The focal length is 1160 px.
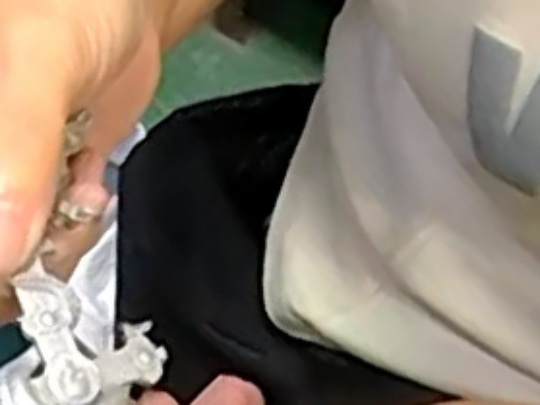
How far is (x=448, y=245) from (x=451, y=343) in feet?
0.143

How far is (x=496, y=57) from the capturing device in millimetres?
276

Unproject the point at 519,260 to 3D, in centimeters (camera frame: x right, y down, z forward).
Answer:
(8.0, 1.9, 37.5)

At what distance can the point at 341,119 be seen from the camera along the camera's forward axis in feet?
1.541

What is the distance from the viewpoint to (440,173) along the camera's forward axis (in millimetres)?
396

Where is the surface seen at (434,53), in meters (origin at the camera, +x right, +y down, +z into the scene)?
(0.042, -0.038, 0.297)

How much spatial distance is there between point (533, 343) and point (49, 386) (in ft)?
0.748

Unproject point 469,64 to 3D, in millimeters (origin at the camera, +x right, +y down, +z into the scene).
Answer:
(49, -34, 284)

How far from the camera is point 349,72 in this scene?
473 mm

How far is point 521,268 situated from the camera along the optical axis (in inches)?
14.80

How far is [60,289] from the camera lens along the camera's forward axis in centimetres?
20.7

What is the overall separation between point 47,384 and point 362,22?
309 mm

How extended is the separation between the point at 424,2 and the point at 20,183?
12.5cm

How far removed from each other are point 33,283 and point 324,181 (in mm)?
298

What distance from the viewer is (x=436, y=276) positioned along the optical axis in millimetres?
402

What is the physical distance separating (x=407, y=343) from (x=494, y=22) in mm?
182

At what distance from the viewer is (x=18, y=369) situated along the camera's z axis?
0.199 m

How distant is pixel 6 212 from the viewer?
0.673ft
